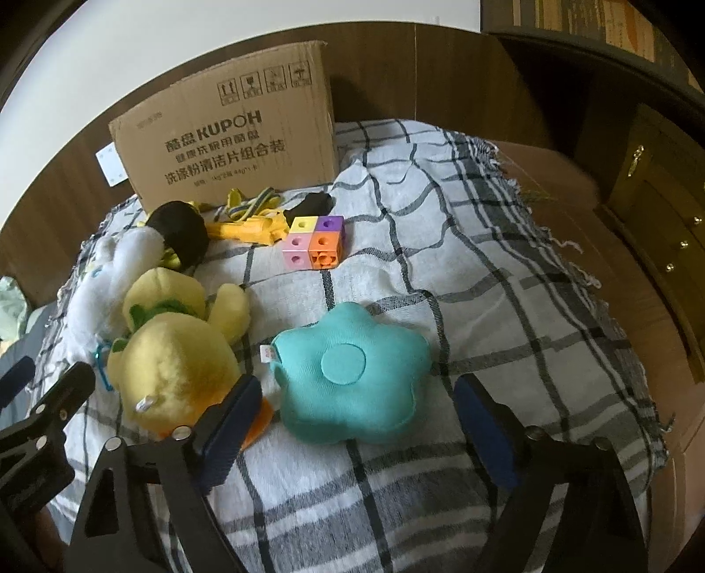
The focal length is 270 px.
**Question:** For the coloured cube block at (315, 243) to reach the teal star cushion at (353, 370), which depth direction relative to the camera is needed: farther or closer?
a: farther
b: closer
**Answer:** b: closer

**Question:** hey, quick one: if someone slid the teal star cushion at (353, 370) over to the black round toy, would it be getting closer to the camera or farther from it?
a: closer
b: farther
**Answer:** b: farther

**Question:** Across the image, toward the coloured cube block at (315, 243), which way does the black round toy need to go? Left or right?
a: right
b: left
**Answer:** a: right

**Question:** Relative to the plaid cloth at (507, 309), is the black round toy on the left or the right in the image?
a: left
b: right
**Answer:** a: left

**Question:** right or left: where does the plaid cloth at (507, 309) have to go to get to the yellow plush duck?
a: right
b: left
**Answer:** b: left

**Question:** Does the teal star cushion at (353, 370) come in narrower than 4.3 inches?
a: No
b: Yes
**Answer:** b: Yes

**Question:** Can you tell whether the yellow plush duck is farther from the camera or closer to it than the plaid cloth at (507, 309)?
a: farther
b: closer
**Answer:** b: closer

**Question:** Left or right: which way does the teal star cushion at (353, 370) travel to reach the yellow plush duck in this shot?
a: left
b: right
**Answer:** a: left

